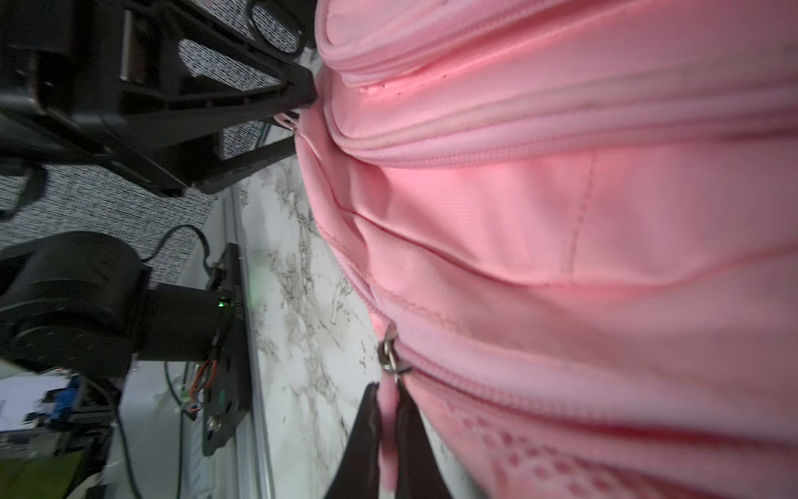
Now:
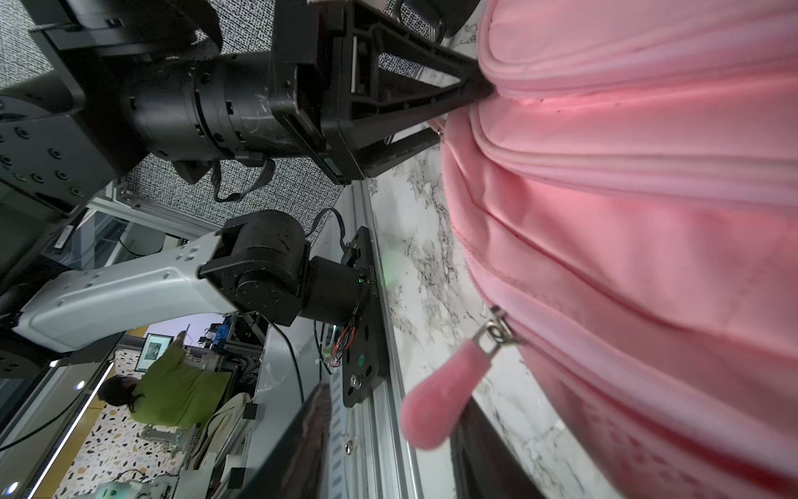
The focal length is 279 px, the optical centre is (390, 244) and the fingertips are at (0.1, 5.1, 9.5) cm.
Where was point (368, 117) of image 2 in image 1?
[152, 113]
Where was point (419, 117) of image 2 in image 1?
[232, 115]
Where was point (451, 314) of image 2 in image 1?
[307, 326]
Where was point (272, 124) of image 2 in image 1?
[8, 123]
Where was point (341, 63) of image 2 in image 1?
[104, 40]
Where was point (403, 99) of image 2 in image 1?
[205, 96]
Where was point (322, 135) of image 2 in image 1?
[87, 134]
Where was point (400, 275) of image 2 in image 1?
[265, 292]
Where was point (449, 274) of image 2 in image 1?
[307, 284]
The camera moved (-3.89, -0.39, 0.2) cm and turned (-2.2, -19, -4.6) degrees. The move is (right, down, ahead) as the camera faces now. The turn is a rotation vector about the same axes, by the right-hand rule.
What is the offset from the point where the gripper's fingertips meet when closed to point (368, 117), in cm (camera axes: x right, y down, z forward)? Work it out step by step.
In image 1: (152, 113)
Lens distortion: small
Corrected for the turn = (152, 113) rotated by (2.2, 19, 4.6) degrees = (287, 112)
Disparity in x = 287 - 368 = -81 px
Pixels from centre = 287 - 390 = -103 px
Depth = (focal length * move right - pixels from centre * move ahead) / disparity = (279 * (-3.89) - (-103) * 0.2) / (-81) = (-1085.31 - (-20.6)) / (-81) = -1064.71 / (-81) = 13.1 cm
Right of the camera ≈ -1.0 cm
Down from the camera ≈ -5.6 cm
From the fingertips = (right, down, depth) - fingertips = (-1.0, -5.6, 13.1) - (0.1, 5.1, 9.5) = (-1.1, -10.7, 3.6) cm
Between the fingers? no
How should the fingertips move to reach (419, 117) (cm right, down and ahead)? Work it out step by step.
In image 1: (232, 115)
Lens distortion: small
Corrected for the turn = (232, 115) rotated by (2.2, 19, 4.6) degrees = (346, 109)
Disparity in x = 346 - 419 = -73 px
Pixels from centre = 346 - 390 = -44 px
Depth = (focal length * move right - pixels from centre * move ahead) / disparity = (279 * (-3.89) - (-44) * 0.2) / (-73) = (-1085.31 - (-8.8)) / (-73) = -1076.51 / (-73) = 14.7 cm
Right of the camera ≈ 1.5 cm
Down from the camera ≈ -6.2 cm
From the fingertips = (right, down, depth) - fingertips = (1.5, -6.2, 14.7) - (0.1, 5.1, 9.5) = (1.4, -11.3, 5.2) cm
Between the fingers? no
